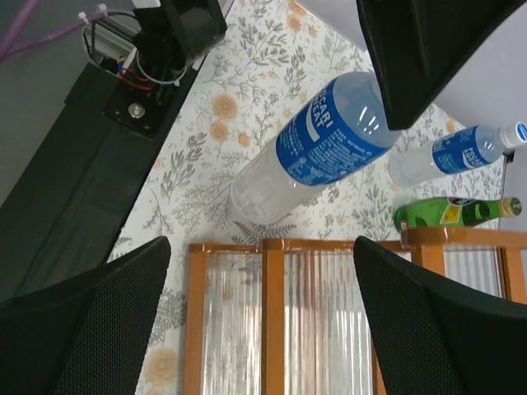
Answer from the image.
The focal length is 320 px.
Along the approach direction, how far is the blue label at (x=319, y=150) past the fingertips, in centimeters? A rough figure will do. ~9 cm
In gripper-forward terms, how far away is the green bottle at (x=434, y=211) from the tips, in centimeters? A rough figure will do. ~23 cm
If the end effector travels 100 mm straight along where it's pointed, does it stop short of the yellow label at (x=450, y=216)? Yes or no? yes
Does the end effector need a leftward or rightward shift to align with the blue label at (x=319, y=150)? right
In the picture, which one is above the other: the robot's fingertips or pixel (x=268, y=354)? the robot's fingertips
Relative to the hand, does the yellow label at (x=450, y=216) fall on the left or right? right
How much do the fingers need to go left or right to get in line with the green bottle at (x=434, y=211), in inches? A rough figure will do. right by 11 in
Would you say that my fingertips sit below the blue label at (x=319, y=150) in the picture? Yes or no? yes
